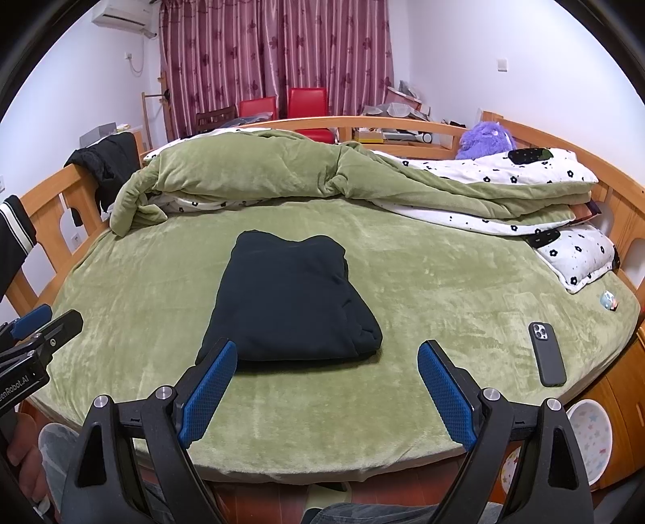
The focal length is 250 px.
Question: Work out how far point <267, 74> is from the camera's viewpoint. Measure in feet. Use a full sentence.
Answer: Point <267, 74> has a depth from the camera of 5.7 ft.

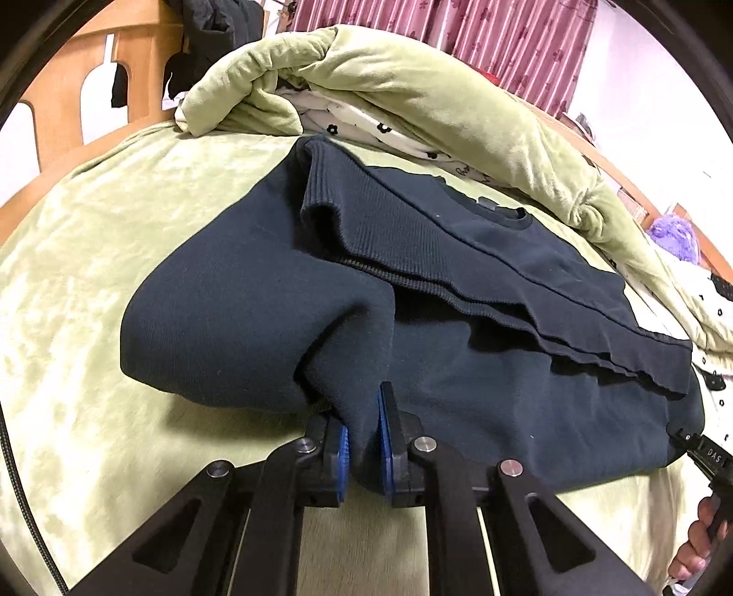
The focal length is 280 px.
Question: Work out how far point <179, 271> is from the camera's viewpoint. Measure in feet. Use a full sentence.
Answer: Point <179, 271> has a depth from the camera of 0.3 ft.

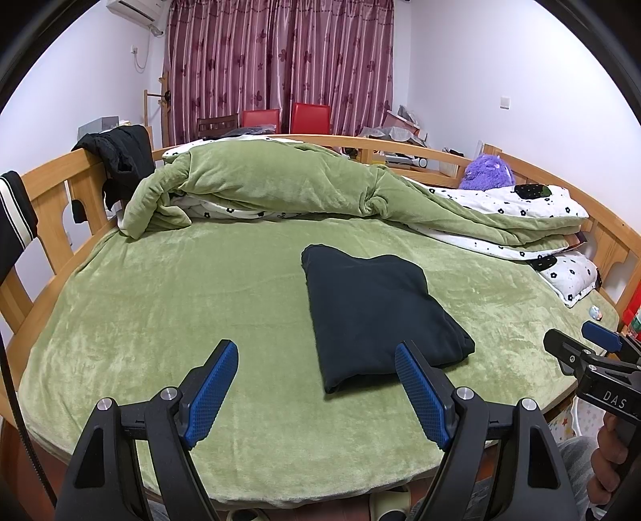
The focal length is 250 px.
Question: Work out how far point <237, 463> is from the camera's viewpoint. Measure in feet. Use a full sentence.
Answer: Point <237, 463> has a depth from the camera of 0.8 ft.

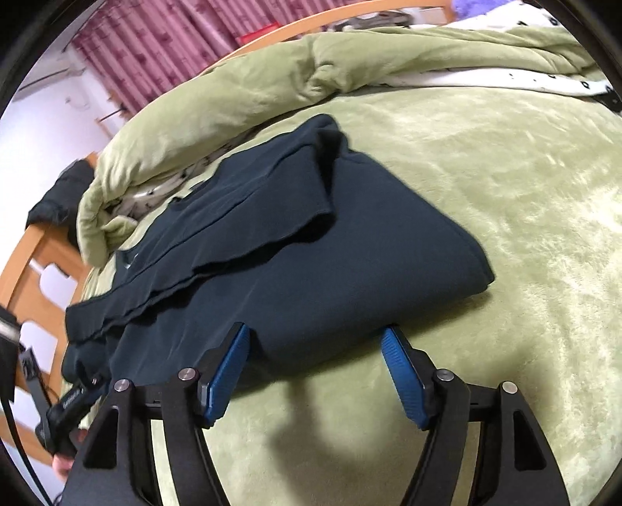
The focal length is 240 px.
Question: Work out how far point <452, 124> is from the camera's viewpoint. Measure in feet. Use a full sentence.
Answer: Point <452, 124> has a depth from the camera of 0.7 ft.

